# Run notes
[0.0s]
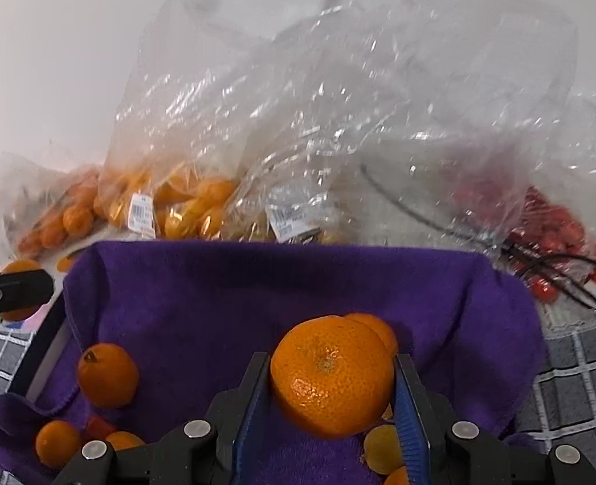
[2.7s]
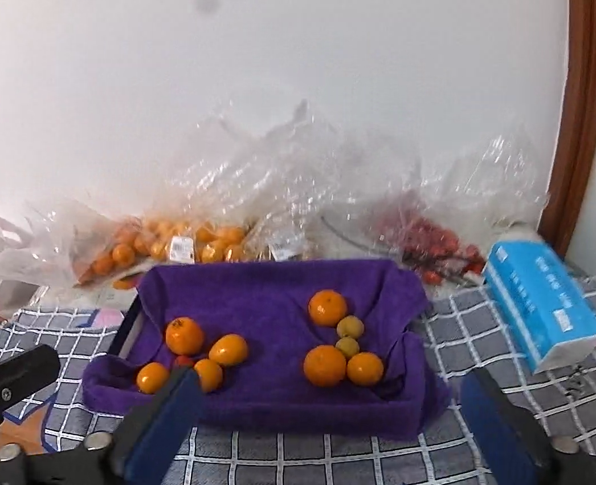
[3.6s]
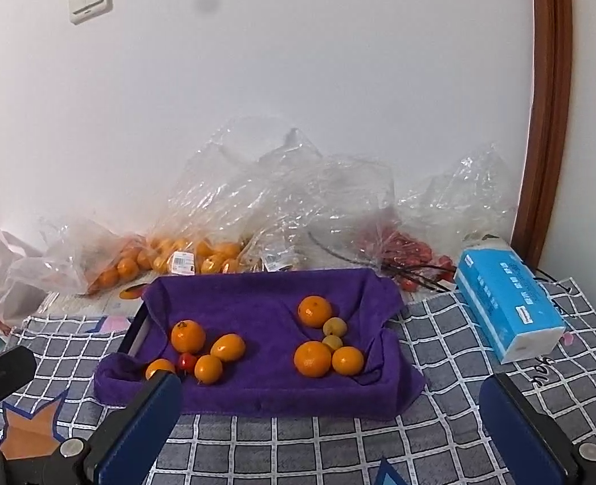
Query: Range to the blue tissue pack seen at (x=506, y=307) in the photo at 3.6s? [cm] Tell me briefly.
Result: 34.3 cm, roughly.
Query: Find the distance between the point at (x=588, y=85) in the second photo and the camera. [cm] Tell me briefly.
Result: Its depth is about 37.8 cm.
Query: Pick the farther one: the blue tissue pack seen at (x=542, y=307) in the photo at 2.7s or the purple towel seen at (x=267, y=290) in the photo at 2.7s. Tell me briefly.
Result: I'd go with the purple towel.
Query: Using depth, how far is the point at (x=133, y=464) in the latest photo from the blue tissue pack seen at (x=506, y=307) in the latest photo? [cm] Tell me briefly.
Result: Around 39.1 cm, point to point.
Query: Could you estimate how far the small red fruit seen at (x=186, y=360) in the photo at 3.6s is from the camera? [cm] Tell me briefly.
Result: The small red fruit seen at (x=186, y=360) in the photo at 3.6s sits about 38.0 cm away.
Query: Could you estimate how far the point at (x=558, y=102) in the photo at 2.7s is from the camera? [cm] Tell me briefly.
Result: It's about 44.5 cm away.
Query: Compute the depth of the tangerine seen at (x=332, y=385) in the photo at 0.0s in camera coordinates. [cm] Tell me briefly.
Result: The camera is 9.3 cm from the tangerine seen at (x=332, y=385) in the photo at 0.0s.
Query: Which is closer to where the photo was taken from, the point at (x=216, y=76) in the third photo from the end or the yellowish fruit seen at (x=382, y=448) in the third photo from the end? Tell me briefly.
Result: the yellowish fruit seen at (x=382, y=448) in the third photo from the end
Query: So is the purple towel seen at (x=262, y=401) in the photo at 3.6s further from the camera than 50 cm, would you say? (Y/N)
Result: N
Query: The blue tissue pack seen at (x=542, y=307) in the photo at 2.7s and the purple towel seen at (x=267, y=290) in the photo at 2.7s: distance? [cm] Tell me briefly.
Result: I get 32.3 cm.
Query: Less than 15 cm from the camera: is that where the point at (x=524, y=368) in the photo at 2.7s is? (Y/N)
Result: N
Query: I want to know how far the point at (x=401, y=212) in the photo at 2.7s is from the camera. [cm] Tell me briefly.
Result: About 44.0 cm from the camera.
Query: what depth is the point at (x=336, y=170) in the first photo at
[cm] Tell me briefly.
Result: Somewhere near 23.1 cm.
